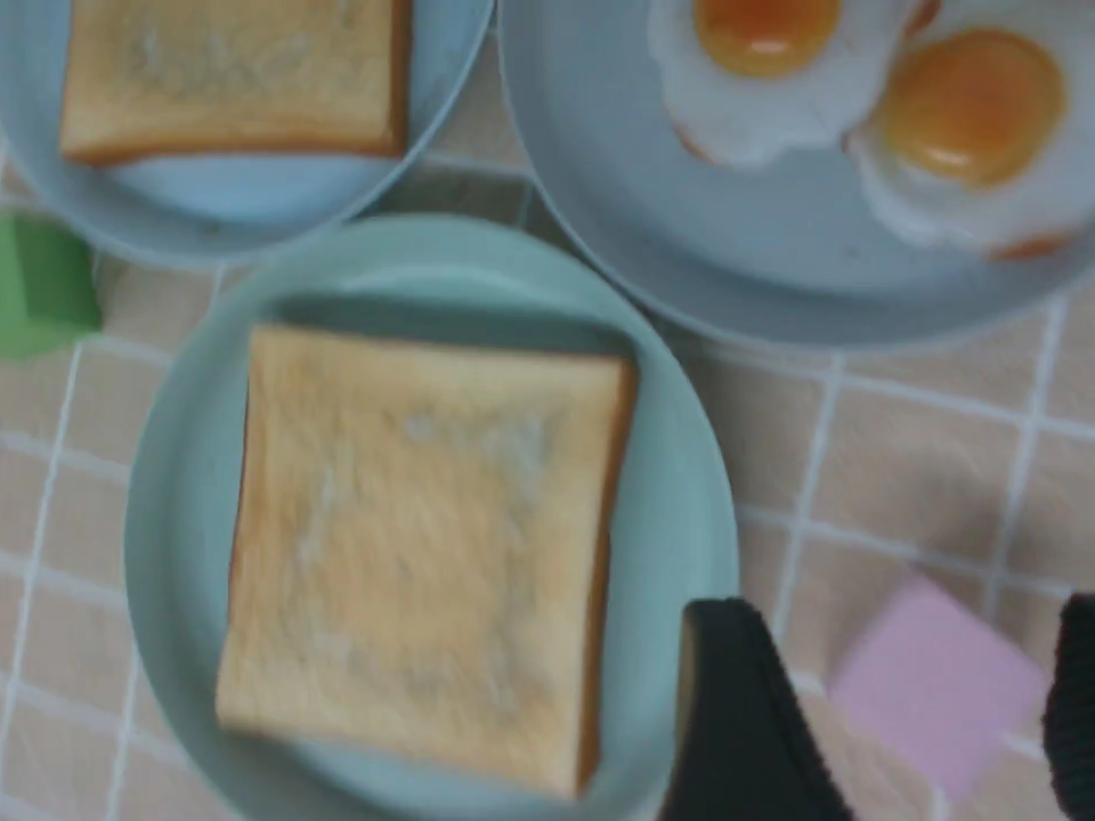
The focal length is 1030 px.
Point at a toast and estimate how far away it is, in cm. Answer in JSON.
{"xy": [420, 560], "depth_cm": 29.5}
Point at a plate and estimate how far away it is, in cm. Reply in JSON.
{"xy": [420, 277], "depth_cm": 31.6}
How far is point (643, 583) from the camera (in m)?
0.291
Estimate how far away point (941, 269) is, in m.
0.270
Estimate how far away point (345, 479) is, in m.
0.304
